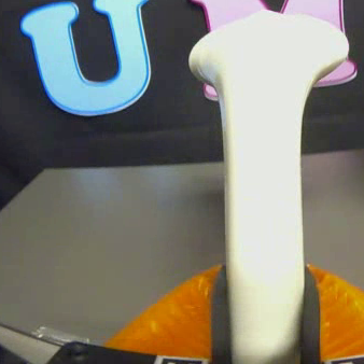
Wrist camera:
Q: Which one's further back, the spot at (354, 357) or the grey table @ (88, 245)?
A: the grey table @ (88, 245)
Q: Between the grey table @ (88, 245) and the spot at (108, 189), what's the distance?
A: 130 mm
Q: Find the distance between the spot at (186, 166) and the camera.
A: 499 mm
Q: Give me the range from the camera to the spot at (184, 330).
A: 103 mm
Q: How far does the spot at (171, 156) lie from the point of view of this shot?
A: 882 mm
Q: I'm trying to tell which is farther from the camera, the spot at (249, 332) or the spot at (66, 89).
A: the spot at (66, 89)
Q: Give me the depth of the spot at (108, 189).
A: 481 mm
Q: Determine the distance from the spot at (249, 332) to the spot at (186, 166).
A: 396 mm
